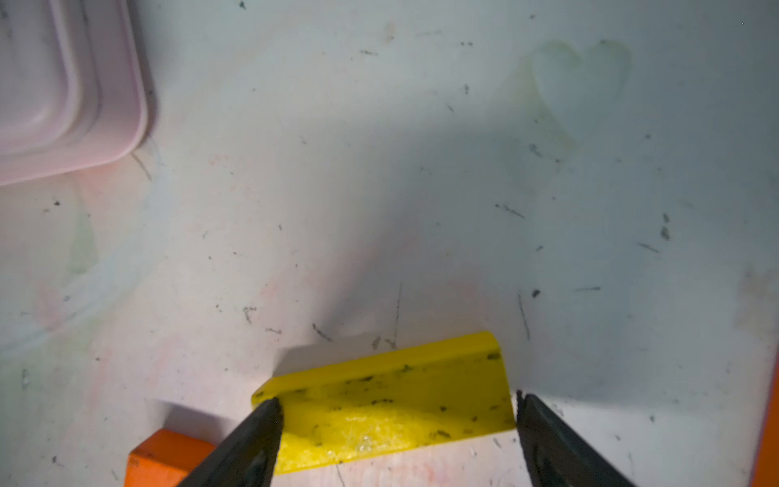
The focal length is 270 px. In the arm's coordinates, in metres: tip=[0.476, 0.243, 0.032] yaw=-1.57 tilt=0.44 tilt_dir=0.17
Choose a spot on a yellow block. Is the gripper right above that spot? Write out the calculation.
Yellow block: at (392, 405)
Spot straight below the gripper: (395, 408)
Error right in the picture ≈ -0.001 m
Error up in the picture ≈ 0.003 m
Picture right, in the arm's axes = (cos(yaw), sin(yaw)) = (cos(-1.57), sin(-1.57)) = (0.001, -1.000)
Picture up, in the arm's axes = (-sin(yaw), cos(yaw)) = (1.000, 0.001)
Move = error right · picture right + error up · picture up = -0.001 · (0.001, -1.000) + 0.003 · (1.000, 0.001) = (0.003, 0.001) m
Target = tip + move = (0.476, 0.243) + (0.003, 0.001) = (0.479, 0.244) m
Distance to move = √(0.003² + 0.001²) = 0.003 m
Lined up (within 0.02 m)? 0.003 < 0.02, so yes
